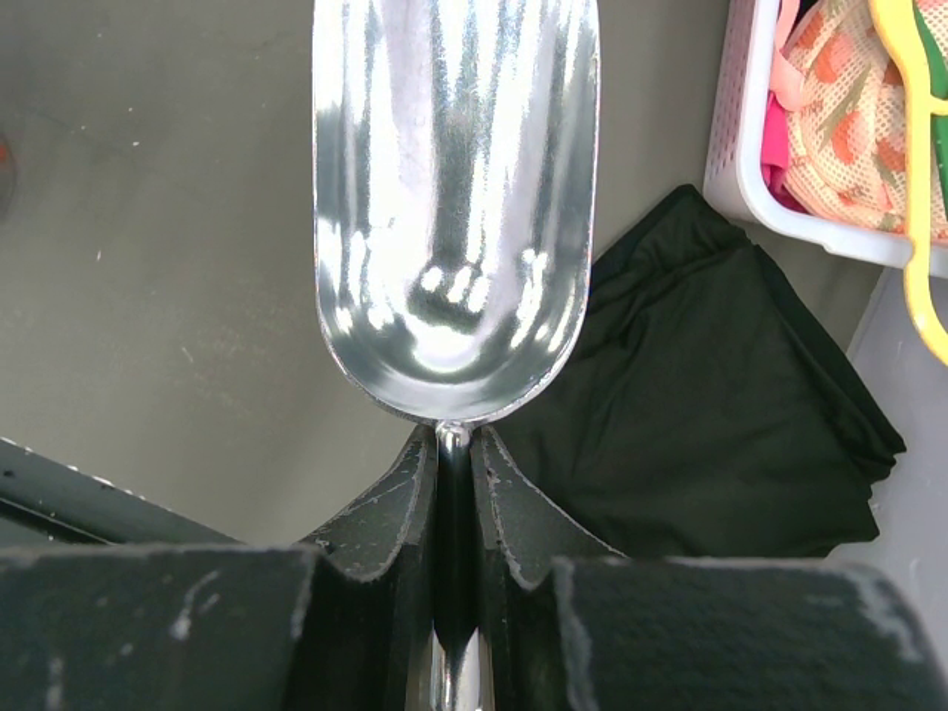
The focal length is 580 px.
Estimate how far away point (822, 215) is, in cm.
36.6
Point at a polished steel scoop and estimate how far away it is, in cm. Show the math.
Position in the image: (455, 107)
Endpoints: (332, 354), (568, 354)
Apparent size = 568 - 332 = 236 px
True size: about 5.0 cm
Depth = focal length * true size / apparent size = 580 * 5.0 / 236 = 12.3 cm
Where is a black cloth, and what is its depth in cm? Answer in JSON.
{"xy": [705, 425], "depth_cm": 37.9}
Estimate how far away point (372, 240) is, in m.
0.122
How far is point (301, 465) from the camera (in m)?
0.373
